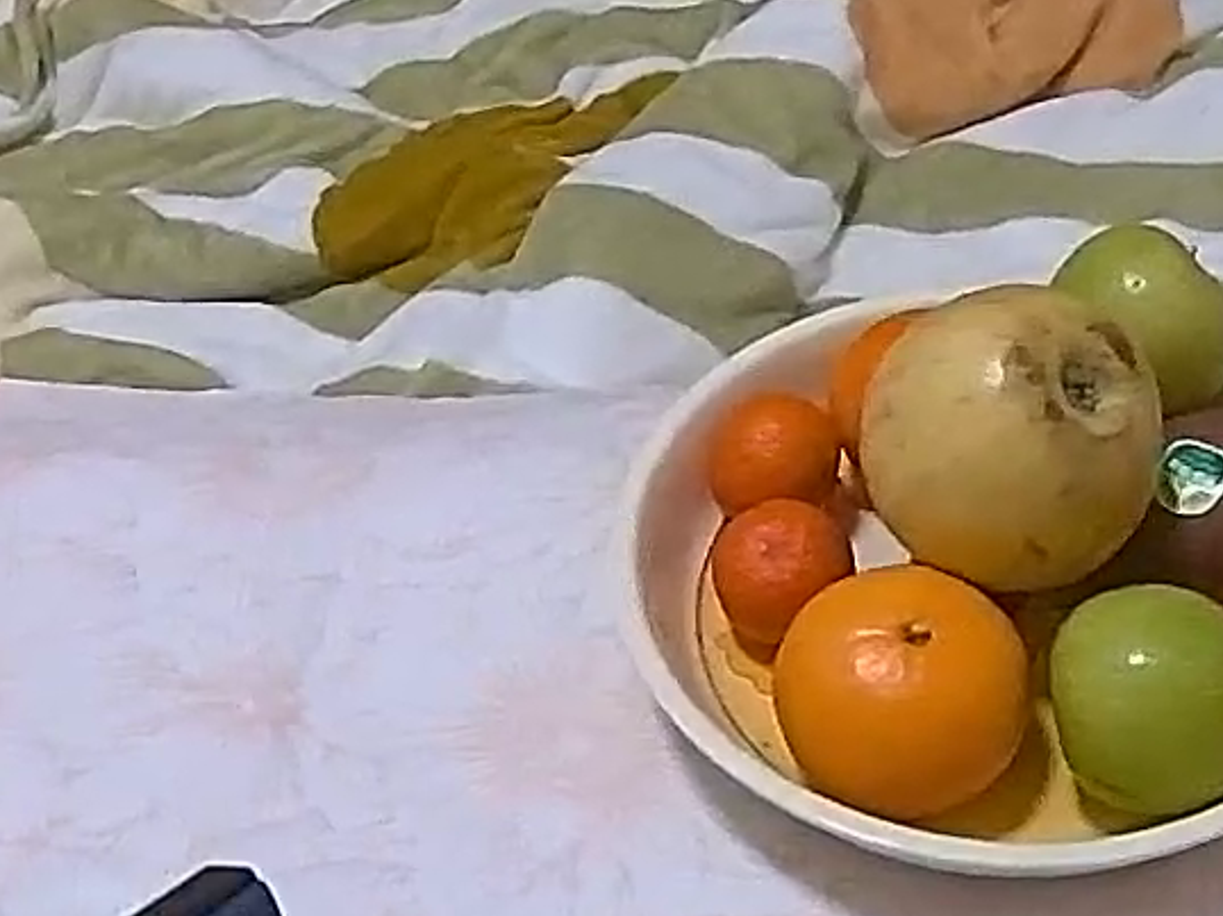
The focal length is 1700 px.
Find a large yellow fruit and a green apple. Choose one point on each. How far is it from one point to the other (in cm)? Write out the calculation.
Large yellow fruit: pixel (1014, 414), depth ≈ 37.2 cm
Green apple: pixel (1153, 680), depth ≈ 36.8 cm
Offset across the image ≈ 6.6 cm
Depth offset = 37.2 - 36.8 = 0.4 cm
Distance = √(offset across the image² + depth offset²) = √(6.6² + 0.4²) = 6.6 cm
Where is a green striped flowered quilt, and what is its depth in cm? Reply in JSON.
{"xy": [30, 107], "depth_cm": 101.5}
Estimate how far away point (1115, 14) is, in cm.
100.5
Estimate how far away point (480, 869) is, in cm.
39.4
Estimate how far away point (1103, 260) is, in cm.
44.4
